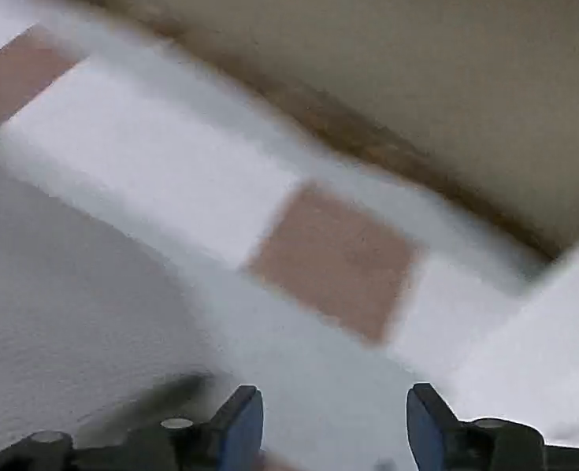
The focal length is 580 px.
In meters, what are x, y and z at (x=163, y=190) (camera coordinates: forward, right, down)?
(0.256, -0.056, -0.020)

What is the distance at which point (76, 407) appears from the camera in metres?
0.193

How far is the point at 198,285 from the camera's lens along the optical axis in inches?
9.23

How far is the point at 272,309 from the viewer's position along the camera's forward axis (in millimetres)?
238

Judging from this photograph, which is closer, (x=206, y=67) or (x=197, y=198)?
(x=197, y=198)

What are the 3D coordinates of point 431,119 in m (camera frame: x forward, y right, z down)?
(0.277, 0.068, -0.057)

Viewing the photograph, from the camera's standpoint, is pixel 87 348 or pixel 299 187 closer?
pixel 87 348

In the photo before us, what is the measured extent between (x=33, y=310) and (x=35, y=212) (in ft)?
0.149

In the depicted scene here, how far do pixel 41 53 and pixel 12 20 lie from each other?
3.7 centimetres

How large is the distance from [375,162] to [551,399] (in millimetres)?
146

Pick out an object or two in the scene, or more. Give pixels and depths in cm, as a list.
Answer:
- bare sheet (185, 163): 26.9 cm

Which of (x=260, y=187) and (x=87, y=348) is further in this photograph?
(x=260, y=187)

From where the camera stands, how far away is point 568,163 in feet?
0.834

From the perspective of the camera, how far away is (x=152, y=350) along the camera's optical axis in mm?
214

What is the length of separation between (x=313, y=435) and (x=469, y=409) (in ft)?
0.226

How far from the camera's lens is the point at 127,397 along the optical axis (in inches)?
7.89

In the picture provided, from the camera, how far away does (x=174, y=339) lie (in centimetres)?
21.9

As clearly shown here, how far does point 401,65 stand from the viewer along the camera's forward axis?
261 millimetres
